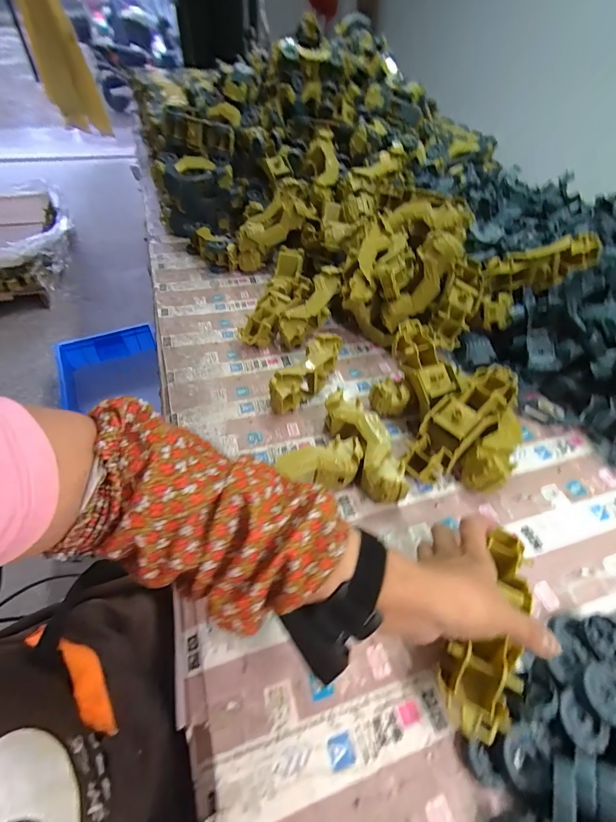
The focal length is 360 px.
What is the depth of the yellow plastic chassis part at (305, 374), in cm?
55.2
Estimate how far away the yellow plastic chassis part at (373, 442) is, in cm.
45.4
